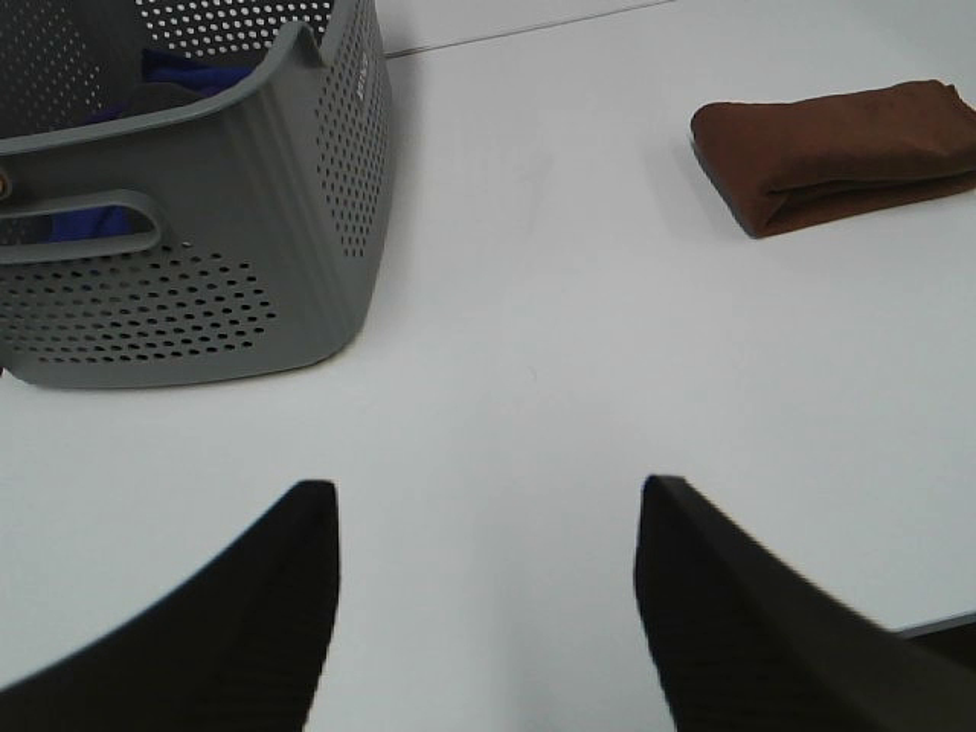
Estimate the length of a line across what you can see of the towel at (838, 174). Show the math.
Actual size ~ 8.8 cm
Edges: (830, 96), (843, 219)
Size in the image = sqrt((843 - 830)**2 + (219 - 96)**2) = 124 px
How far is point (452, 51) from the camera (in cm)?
69.4
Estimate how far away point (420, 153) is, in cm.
60.1
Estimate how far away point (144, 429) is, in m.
0.457
